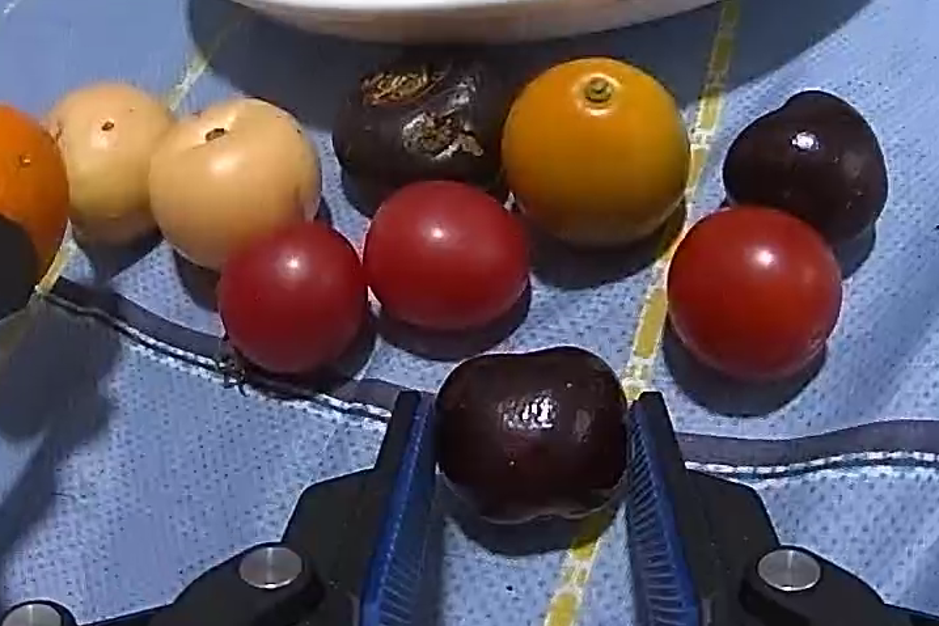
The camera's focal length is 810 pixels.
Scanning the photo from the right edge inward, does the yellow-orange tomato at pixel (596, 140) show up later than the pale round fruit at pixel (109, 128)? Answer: no
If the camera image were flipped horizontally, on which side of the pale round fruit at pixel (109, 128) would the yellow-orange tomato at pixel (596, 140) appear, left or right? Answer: left
